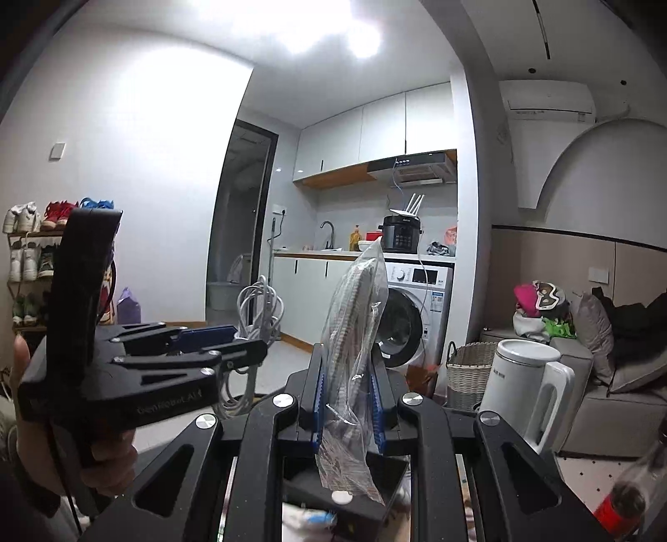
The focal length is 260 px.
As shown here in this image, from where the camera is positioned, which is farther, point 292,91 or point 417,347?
point 292,91

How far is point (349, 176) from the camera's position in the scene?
2.337 meters

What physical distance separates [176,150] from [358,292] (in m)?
1.729

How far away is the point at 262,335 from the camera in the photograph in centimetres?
20.0

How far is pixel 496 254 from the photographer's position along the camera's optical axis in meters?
1.648

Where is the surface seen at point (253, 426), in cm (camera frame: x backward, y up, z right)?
(-6.7, -4.2, -2.8)

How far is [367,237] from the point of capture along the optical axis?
7.547ft

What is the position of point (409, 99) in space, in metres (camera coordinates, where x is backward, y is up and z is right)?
(-1.669, 1.594, 0.530)

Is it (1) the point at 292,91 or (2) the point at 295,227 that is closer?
(1) the point at 292,91

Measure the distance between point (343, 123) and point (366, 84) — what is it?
51.5cm

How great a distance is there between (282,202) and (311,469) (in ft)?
8.541

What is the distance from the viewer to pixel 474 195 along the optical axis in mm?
1259

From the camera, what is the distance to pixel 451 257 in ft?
4.624

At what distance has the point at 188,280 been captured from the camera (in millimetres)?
1373

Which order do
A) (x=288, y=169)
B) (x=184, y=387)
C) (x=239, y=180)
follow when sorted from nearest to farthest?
(x=184, y=387)
(x=239, y=180)
(x=288, y=169)

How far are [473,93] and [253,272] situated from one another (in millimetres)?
2516

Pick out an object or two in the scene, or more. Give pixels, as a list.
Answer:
- sofa (608, 422)
- shoe rack (35, 235)
- grey cable (257, 309)

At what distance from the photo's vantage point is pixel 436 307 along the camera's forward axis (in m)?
1.375
